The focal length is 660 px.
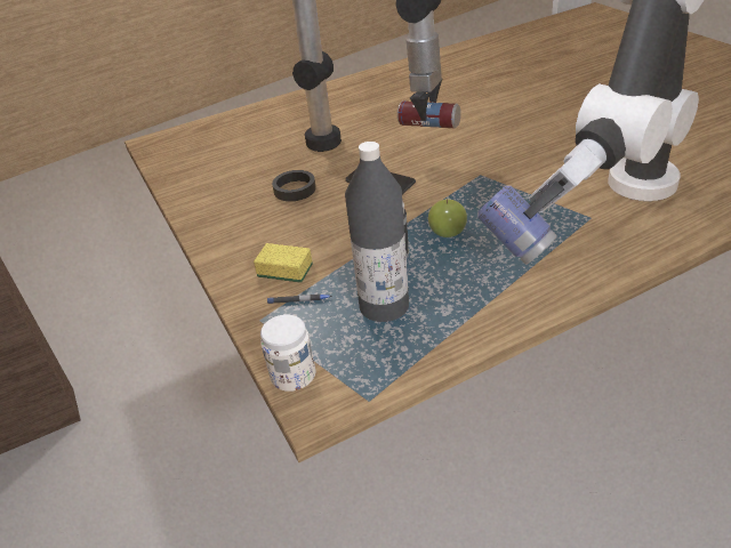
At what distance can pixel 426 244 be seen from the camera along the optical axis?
1281 mm

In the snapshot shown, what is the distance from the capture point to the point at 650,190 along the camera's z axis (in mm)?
1307

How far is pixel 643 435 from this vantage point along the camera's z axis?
1737 mm

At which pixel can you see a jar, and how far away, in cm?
[288, 353], 96.3 cm

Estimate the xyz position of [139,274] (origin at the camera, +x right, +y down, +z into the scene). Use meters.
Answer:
(-0.857, 0.002, 2.495)

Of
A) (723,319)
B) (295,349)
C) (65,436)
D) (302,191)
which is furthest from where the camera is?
(723,319)

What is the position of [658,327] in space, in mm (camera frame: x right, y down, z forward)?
(910, 165, 2038)

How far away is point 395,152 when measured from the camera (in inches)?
62.26

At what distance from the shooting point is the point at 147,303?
2357 millimetres

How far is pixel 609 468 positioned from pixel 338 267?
0.94 metres

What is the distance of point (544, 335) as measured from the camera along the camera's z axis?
107.9cm

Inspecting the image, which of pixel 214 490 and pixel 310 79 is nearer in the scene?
pixel 310 79

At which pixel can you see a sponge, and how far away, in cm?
[283,263], 121.4 cm

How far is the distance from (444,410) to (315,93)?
938mm

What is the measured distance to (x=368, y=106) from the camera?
179.5 centimetres

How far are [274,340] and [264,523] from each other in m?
0.86

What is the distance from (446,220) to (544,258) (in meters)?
0.20

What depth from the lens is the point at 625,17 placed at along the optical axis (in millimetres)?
2146

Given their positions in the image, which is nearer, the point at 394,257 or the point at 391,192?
the point at 391,192
